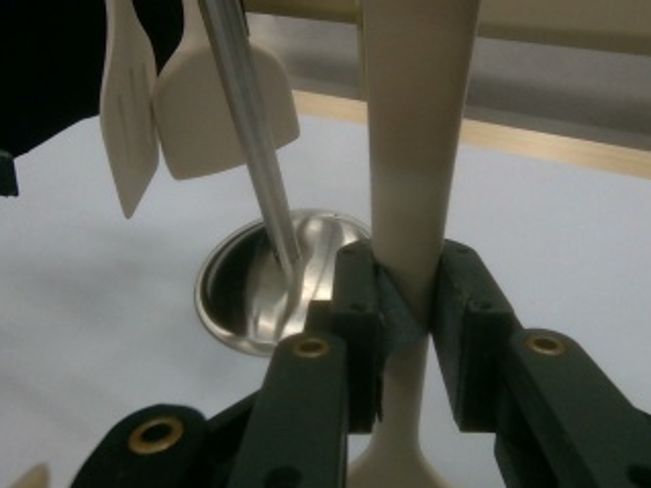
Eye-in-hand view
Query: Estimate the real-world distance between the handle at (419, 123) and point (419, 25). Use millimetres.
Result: ~15 mm.
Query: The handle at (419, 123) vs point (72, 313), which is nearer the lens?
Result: The handle at (419, 123).
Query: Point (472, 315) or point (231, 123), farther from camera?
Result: Point (231, 123).
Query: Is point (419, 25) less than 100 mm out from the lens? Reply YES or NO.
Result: YES.
